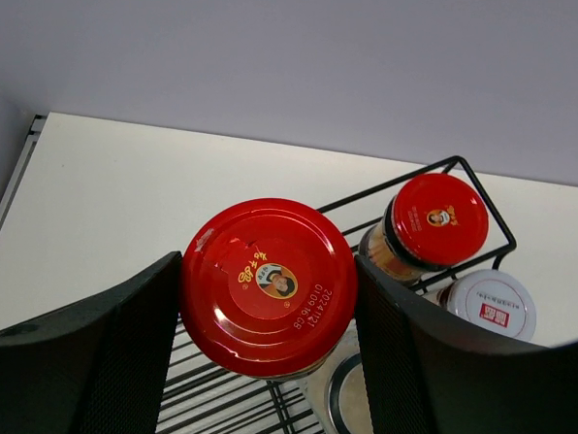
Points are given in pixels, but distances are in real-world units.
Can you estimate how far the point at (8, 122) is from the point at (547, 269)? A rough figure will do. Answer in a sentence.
The distance of the point at (547, 269) from the point at (8, 122) is about 829 millimeters.
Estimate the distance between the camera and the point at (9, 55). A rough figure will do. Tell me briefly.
The point at (9, 55) is at a depth of 471 millimeters.
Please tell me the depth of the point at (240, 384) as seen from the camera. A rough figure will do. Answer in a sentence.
The point at (240, 384) appears at a camera distance of 468 millimeters.
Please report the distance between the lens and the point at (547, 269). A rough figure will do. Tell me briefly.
The point at (547, 269) is at a depth of 529 millimeters.
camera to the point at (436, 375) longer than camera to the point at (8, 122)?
no
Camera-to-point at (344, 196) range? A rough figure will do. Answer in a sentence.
Measured from the camera, the point at (344, 196) is 556 millimeters away.
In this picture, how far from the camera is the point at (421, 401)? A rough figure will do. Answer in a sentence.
Relative to the camera, the point at (421, 401) sits at a depth of 71 millimeters.
